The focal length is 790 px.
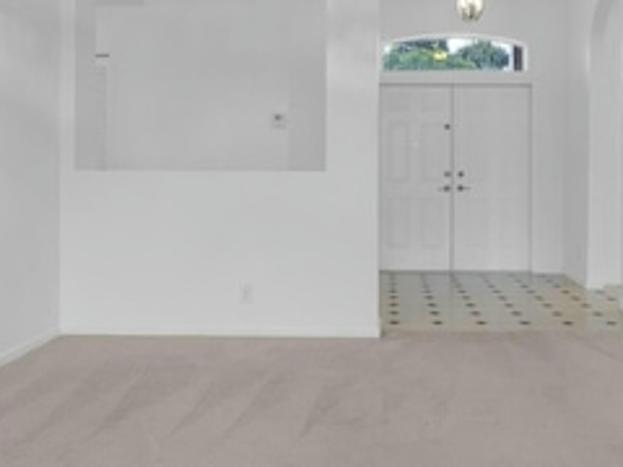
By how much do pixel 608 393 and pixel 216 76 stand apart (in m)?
4.83

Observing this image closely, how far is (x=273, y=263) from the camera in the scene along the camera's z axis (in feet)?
17.9

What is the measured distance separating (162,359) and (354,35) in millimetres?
2431

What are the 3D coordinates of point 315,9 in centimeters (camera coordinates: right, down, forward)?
(5, -207, 710)

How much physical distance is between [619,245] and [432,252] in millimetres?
2080

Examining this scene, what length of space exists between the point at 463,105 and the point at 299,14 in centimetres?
236

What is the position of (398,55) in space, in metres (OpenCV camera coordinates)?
(0.99, -2.00, 8.62)

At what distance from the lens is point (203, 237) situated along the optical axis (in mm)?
5519

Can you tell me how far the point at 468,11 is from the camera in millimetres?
7123

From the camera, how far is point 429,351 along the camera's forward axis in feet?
16.5

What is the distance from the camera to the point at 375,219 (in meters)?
5.39

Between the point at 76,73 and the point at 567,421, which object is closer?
the point at 567,421

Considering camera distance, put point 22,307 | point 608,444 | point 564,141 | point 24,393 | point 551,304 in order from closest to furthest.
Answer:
point 608,444
point 24,393
point 22,307
point 551,304
point 564,141

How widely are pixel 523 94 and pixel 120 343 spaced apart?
5290 mm

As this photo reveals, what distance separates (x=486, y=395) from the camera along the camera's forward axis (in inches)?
159

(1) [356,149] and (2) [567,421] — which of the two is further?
(1) [356,149]

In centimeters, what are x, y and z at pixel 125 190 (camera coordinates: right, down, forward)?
(-125, -31, 554)

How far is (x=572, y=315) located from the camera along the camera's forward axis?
245 inches

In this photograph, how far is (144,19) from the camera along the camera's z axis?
24.8 feet

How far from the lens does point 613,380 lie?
4.27 m

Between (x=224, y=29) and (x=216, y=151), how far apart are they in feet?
3.81

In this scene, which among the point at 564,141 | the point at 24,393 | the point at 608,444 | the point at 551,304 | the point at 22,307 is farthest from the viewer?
the point at 564,141

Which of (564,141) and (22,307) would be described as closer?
(22,307)
